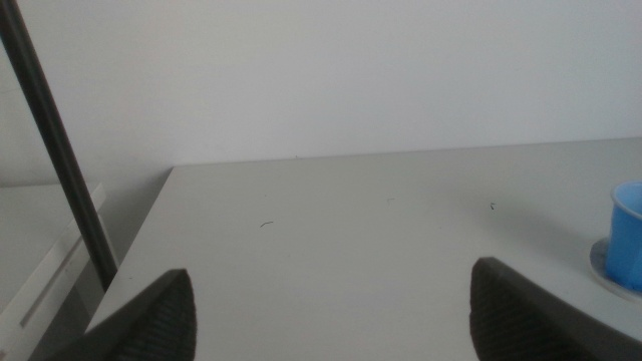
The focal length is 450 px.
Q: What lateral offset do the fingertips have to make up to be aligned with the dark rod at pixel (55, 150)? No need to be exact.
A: Left: 9 inches
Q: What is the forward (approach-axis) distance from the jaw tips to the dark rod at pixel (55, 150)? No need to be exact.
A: 10 inches
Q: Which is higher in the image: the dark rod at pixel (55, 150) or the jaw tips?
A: The dark rod at pixel (55, 150)
